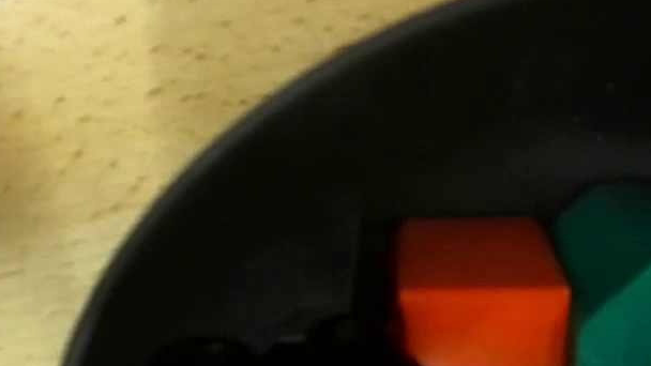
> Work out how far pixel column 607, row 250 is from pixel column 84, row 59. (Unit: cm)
10.1
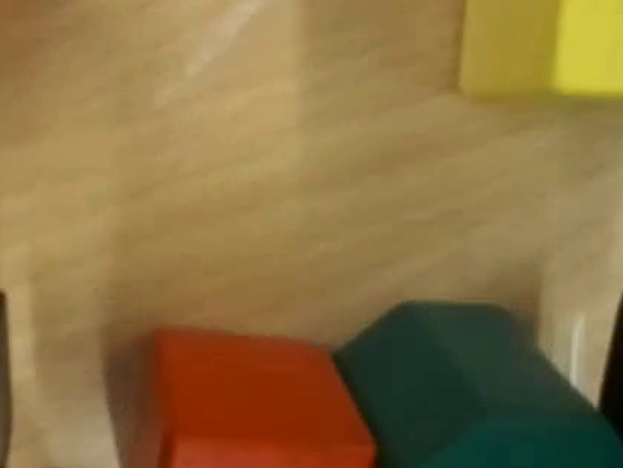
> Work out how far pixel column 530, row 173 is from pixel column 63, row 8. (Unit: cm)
7.2
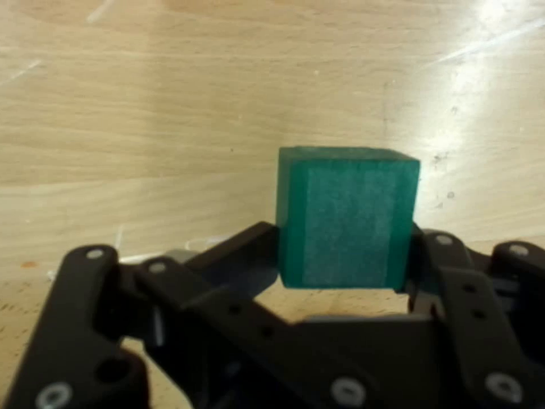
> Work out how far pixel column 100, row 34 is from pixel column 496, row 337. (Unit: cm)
15.8
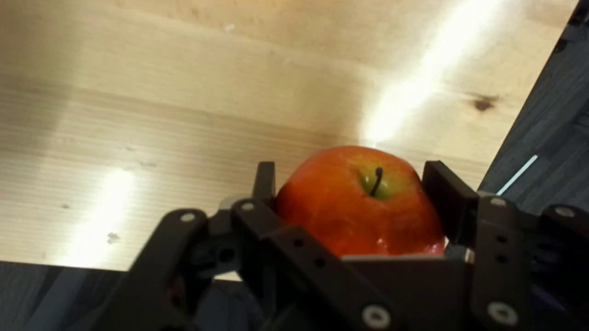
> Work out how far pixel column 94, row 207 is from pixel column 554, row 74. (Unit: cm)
140.2
